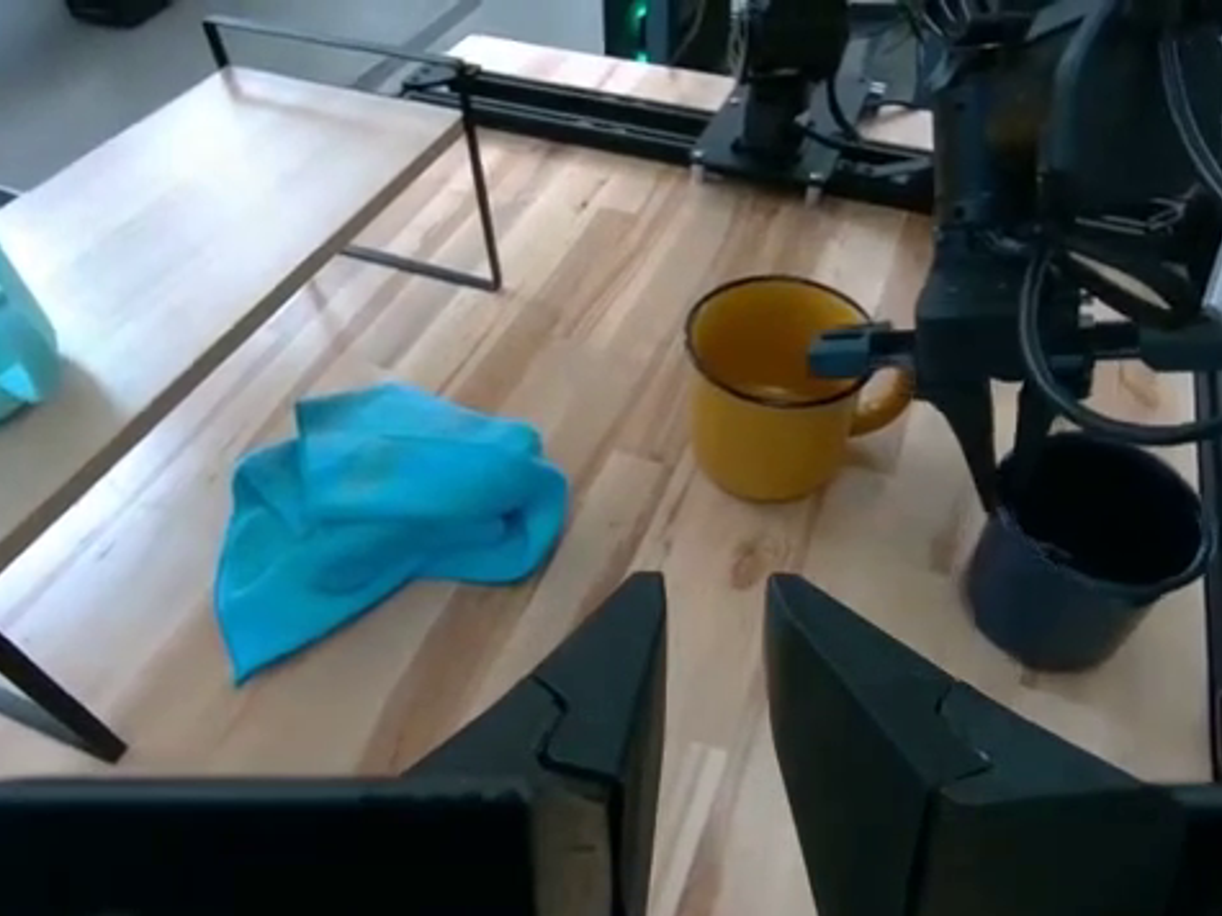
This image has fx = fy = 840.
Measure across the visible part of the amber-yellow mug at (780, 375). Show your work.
Real size ≈ 13.2 cm
Opposite edges: (695, 455), (855, 306)
Apparent size = sqrt((855 - 695)^2 + (455 - 306)^2) = 219 px
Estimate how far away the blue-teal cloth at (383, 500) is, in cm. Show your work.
Real size ≈ 20.0 cm
Opposite edges: (219, 561), (537, 444)
Apparent size = sqrt((537 - 219)^2 + (561 - 444)^2) = 339 px
Depth = focal length * real size / apparent size = 840 * 20.0 / 339 = 49.6 cm
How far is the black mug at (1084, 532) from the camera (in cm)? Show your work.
Real size ≈ 12.4 cm
Opposite edges: (979, 627), (1163, 463)
Apparent size = sqrt((1163 - 979)^2 + (627 - 463)^2) = 246 px
Depth = focal length * real size / apparent size = 840 * 12.4 / 246 = 42.3 cm
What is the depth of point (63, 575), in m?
0.493
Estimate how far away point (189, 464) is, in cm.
54.5
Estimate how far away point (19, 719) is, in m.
0.437
